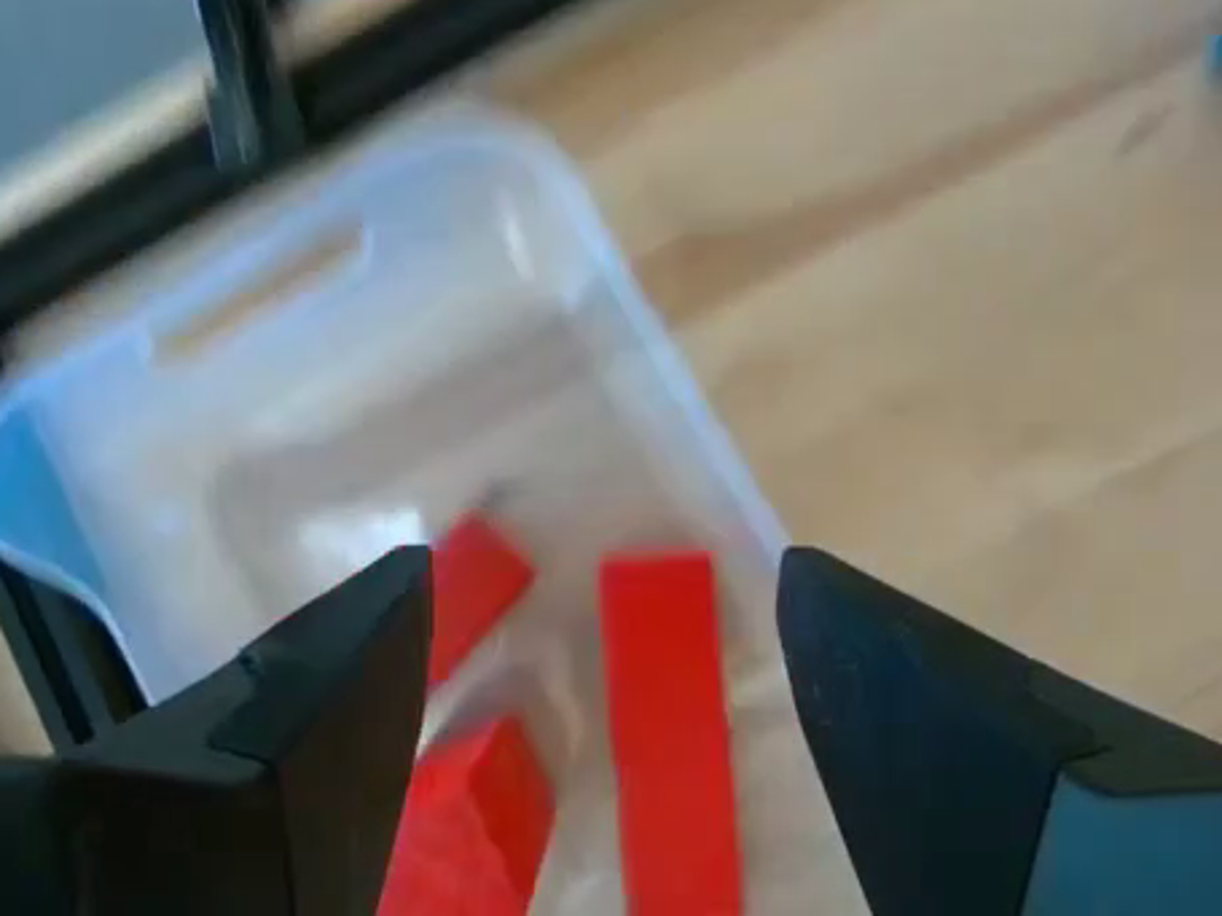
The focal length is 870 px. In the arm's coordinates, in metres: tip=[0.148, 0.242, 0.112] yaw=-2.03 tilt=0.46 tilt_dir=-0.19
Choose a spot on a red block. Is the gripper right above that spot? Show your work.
Red block: at (656, 584)
Where the gripper would land: (639, 556)
Error right in the image ≈ 0.004 m
Error up in the image ≈ -0.007 m
Image right, in the arm's axes = (cos(yaw), sin(yaw)) = (cos(-2.03), sin(-2.03)) = (-0.443, -0.896)
Image up, in the arm's axes = (-sin(yaw), cos(yaw)) = (0.896, -0.443)
Move = error right · image right + error up · image up = 0.004 · (-0.443, -0.896) + (-0.007) · (0.896, -0.443) = (-0.008, 0.000) m
Target = tip + move = (0.148, 0.242) + (-0.008, 0.000) = (0.140, 0.242) m
Distance to move = √((-0.008)² + 0.000²) = 0.008 m
Lined up (within 0.02 m)? 0.008 < 0.02, so yes
